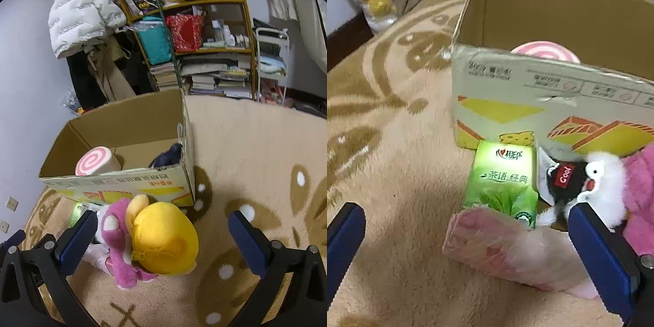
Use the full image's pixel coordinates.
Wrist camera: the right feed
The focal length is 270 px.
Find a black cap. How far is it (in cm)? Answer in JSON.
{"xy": [576, 181], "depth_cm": 18.2}
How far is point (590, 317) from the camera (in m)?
0.153
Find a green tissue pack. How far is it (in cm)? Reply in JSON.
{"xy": [504, 182], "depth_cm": 19.1}
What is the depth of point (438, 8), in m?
0.441
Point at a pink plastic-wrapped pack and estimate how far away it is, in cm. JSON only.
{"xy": [506, 252], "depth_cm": 15.2}
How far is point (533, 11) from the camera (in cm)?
25.9
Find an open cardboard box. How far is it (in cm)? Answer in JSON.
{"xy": [593, 117], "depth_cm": 17.6}
